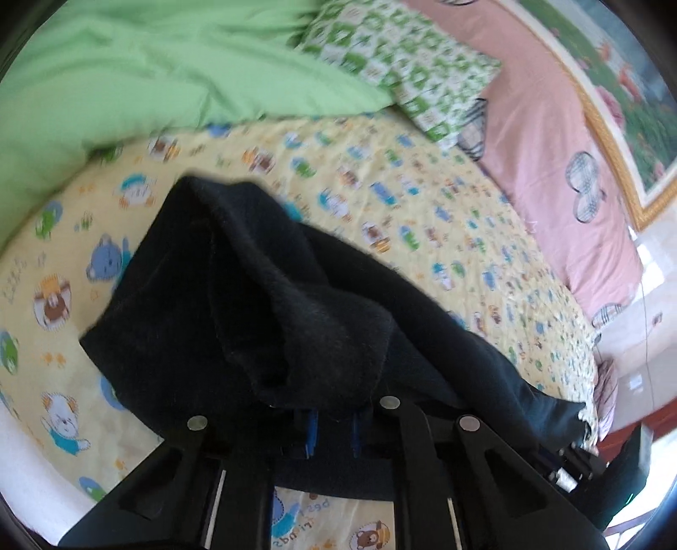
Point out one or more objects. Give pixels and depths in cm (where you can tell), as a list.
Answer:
- pink headboard cover (563, 161)
- green duvet (148, 76)
- yellow cartoon-print bed sheet (423, 220): 30.1 cm
- green checked pillow (406, 64): 29.5 cm

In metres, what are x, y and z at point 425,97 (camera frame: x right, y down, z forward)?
(0.157, -0.318, 0.345)

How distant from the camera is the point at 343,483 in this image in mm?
112

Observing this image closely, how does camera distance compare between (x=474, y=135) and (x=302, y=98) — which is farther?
(x=474, y=135)

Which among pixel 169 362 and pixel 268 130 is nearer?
pixel 169 362

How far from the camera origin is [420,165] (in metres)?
0.36

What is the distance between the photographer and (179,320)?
10.9 cm

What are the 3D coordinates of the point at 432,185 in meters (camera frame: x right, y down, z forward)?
(0.151, -0.149, 0.358)

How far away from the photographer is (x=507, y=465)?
4.5cm

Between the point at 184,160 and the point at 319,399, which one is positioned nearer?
the point at 319,399

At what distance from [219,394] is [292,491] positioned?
0.225 feet

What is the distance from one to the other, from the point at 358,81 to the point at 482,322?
0.39 meters

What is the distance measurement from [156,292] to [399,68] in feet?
1.44

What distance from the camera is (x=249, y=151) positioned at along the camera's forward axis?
0.20 meters

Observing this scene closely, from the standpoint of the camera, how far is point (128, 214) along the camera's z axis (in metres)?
0.12

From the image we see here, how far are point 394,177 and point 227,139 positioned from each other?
0.21 metres

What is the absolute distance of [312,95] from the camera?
10.12 inches

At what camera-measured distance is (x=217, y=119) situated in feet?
0.63
